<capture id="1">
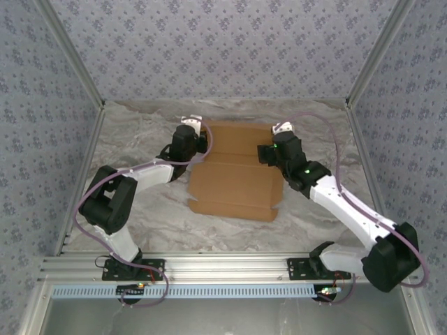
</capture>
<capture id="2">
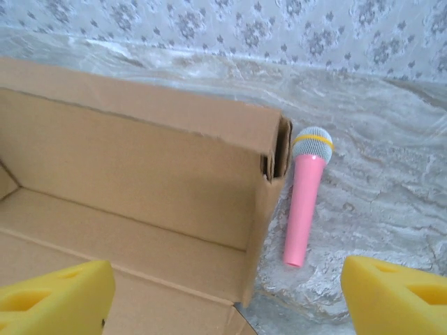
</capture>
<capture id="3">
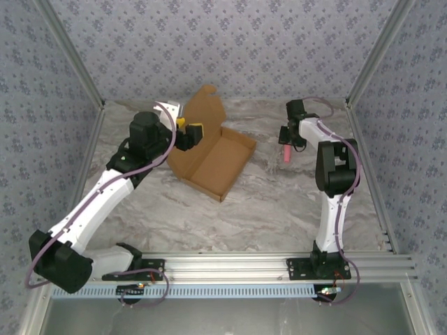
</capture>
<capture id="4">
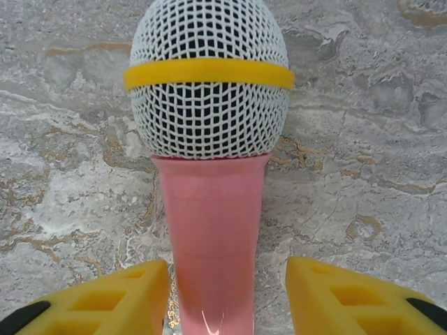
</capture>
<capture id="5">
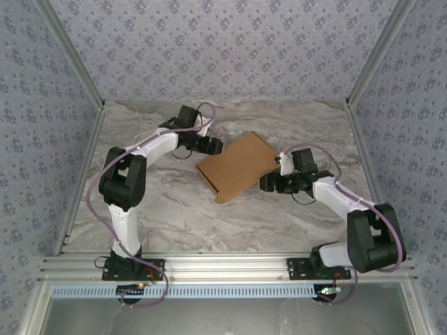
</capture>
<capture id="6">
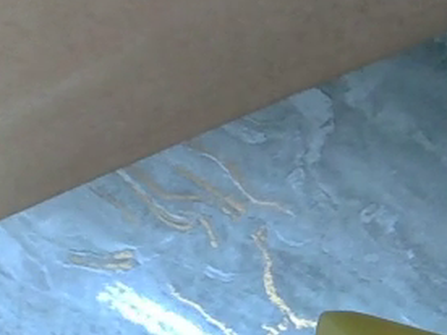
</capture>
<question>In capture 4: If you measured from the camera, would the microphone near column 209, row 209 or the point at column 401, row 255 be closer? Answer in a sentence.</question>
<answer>Comparing how far the microphone near column 209, row 209 and the point at column 401, row 255 are from the camera, the nearer is the microphone near column 209, row 209.</answer>
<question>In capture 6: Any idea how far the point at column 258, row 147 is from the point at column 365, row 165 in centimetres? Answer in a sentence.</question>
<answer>The distance separating the point at column 258, row 147 and the point at column 365, row 165 is roughly 2.5 cm.</answer>
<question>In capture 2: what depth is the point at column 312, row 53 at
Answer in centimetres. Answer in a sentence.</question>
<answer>The z-distance from the camera to the point at column 312, row 53 is 49.1 cm.</answer>
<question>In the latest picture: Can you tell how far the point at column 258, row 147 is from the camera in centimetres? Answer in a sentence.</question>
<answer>The estimated depth of the point at column 258, row 147 from the camera is 15.6 cm.</answer>
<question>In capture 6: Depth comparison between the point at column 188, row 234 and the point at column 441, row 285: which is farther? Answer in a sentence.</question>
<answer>Of the point at column 188, row 234 and the point at column 441, row 285, the one sitting further away is the point at column 188, row 234.</answer>
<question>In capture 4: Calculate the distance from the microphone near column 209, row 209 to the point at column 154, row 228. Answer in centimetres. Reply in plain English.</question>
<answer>Straight-line distance, the microphone near column 209, row 209 to the point at column 154, row 228: 5.1 cm.</answer>
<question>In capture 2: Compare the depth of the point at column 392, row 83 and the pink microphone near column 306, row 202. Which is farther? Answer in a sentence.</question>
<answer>Of the point at column 392, row 83 and the pink microphone near column 306, row 202, the one sitting further away is the point at column 392, row 83.</answer>
